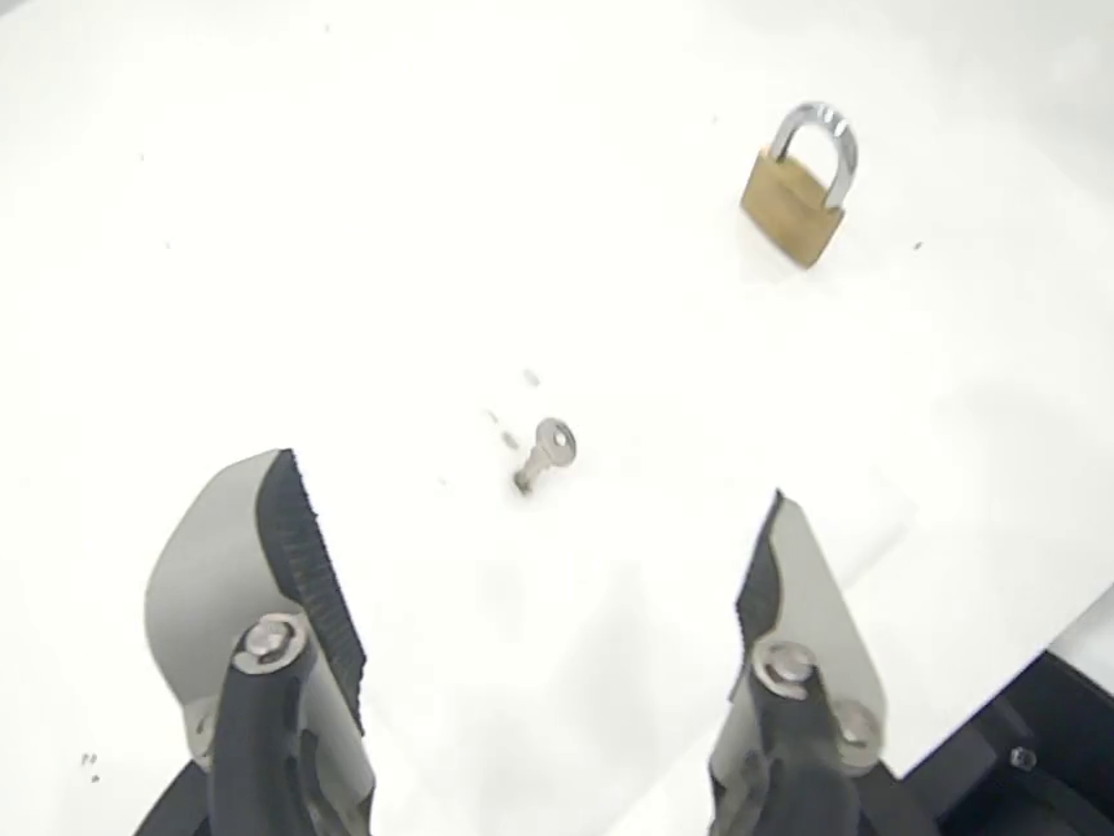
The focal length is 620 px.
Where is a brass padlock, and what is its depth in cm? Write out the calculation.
Pixel: (781, 200)
Endpoints: (768, 236), (845, 121)
Size in the image = √((845 − 768)² + (236 − 121)²) = 138 px
Real size ≈ 5.7 cm
Depth = focal length × real size ÷ size in the image = 620 × 5.7 ÷ 138 = 25.6 cm
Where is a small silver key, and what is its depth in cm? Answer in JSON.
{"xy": [556, 447], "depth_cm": 25.1}
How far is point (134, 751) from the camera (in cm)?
23.1
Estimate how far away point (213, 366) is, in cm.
26.9
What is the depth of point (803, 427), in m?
0.25
